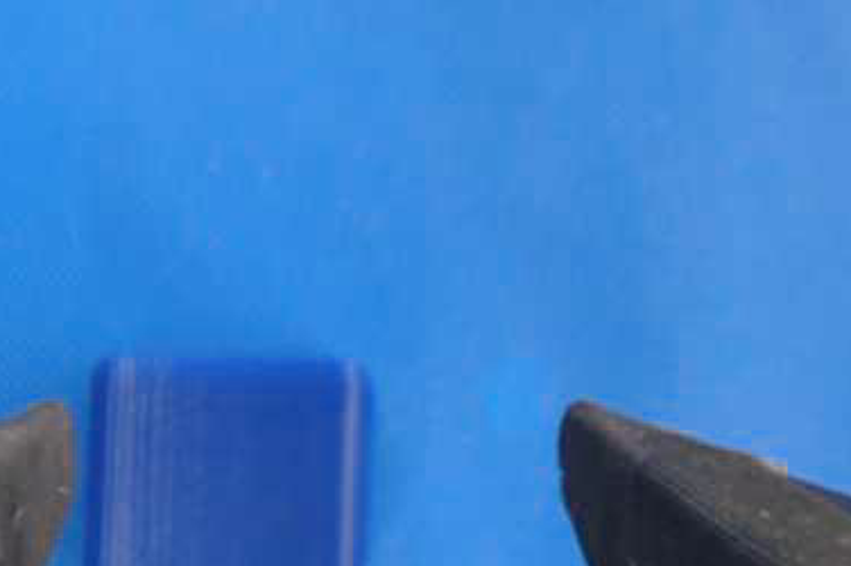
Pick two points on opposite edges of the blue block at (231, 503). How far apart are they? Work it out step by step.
Actual size ~ 4.0 cm
Opposite edges: (87, 499), (365, 508)
Size in the image = sqrt((365 - 87)**2 + (508 - 499)**2) = 278 px
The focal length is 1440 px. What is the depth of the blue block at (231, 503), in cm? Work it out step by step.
Distance = focal length * actual size / size in the image = 1440 * 4.0 / 278 = 20.7 cm
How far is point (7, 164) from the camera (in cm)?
23.7
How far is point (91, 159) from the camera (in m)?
0.24
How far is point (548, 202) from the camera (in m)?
0.24
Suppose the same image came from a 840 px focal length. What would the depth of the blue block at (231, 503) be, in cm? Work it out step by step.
Distance = focal length * actual size / size in the image = 840 * 4.0 / 278 = 12.1 cm
